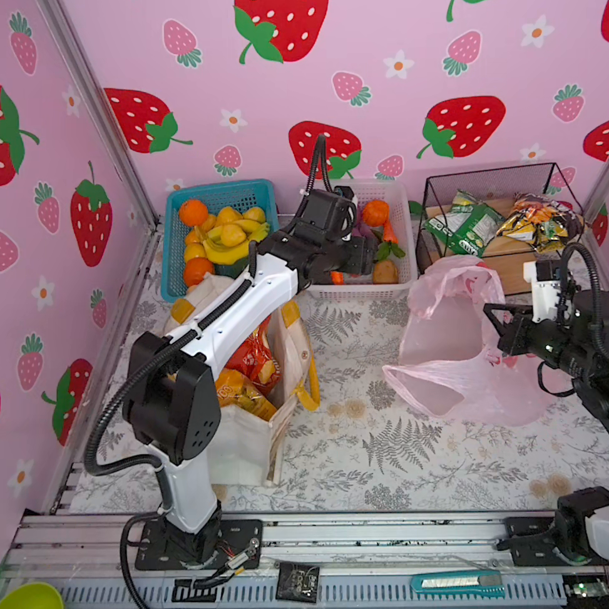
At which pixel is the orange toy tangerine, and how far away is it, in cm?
(194, 213), 114.9 cm
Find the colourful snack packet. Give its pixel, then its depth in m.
(546, 224), 0.924 m
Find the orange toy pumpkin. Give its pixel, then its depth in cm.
(376, 213), 117.0 cm
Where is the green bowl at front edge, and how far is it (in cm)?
(32, 591), 67.3 cm
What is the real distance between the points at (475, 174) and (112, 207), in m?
0.848
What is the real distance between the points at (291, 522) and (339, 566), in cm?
10.4
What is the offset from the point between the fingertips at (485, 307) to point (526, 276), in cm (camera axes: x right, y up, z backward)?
3.7, 5.5, 7.8
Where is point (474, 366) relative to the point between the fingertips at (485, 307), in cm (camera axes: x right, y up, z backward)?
-3.2, -8.8, 4.9
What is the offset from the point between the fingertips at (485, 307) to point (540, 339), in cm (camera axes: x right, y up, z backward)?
4.5, -3.5, 11.1
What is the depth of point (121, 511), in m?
0.792
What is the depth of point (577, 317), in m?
0.585
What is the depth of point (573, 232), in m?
0.924
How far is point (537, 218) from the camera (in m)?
0.906
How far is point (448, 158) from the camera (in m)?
1.144
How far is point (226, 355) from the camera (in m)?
0.528
